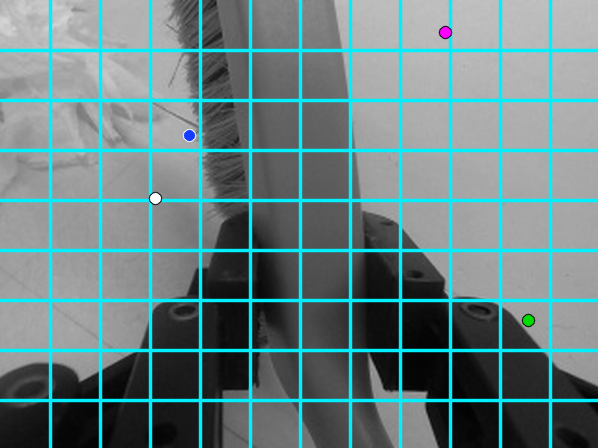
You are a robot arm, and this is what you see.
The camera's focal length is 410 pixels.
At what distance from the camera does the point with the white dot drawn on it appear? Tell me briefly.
Approximately 0.185 m.
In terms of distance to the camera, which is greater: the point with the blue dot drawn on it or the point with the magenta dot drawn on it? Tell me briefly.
The point with the magenta dot drawn on it is farther.
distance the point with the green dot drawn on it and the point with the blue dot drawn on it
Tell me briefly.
0.177 m or so.
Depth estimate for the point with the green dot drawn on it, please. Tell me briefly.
About 0.174 m from the camera.
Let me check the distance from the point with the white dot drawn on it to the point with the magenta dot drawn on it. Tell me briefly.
I get 0.231 m.
